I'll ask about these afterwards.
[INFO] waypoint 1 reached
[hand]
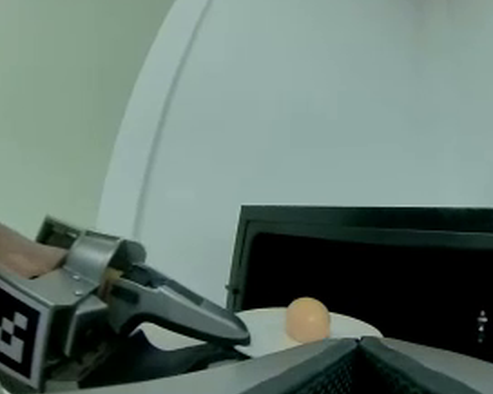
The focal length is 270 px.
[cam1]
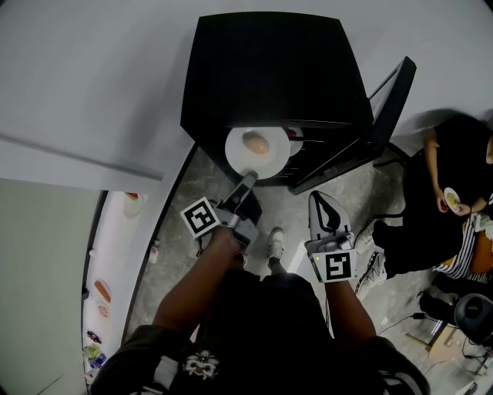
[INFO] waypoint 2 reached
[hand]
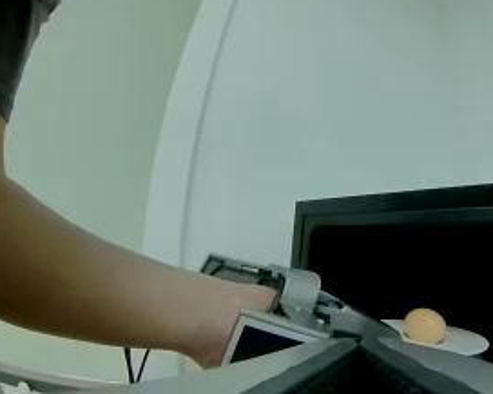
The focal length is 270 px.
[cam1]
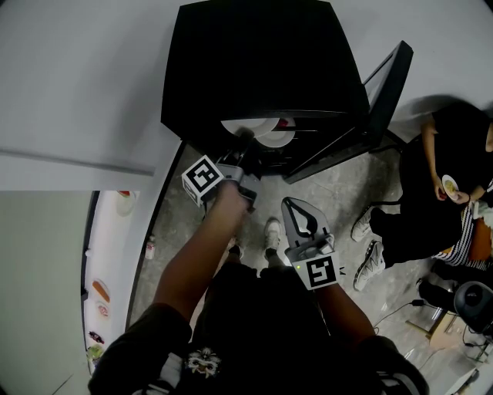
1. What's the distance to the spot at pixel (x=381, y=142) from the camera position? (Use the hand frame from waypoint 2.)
82.0cm.
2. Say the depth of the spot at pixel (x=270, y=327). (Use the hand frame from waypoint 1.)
The camera is 25.7cm from the spot at pixel (x=270, y=327).
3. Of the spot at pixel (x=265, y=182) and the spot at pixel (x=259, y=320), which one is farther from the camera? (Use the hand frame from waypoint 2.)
My answer is the spot at pixel (x=265, y=182).
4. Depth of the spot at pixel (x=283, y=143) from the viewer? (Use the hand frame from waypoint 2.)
That's 79.8cm.
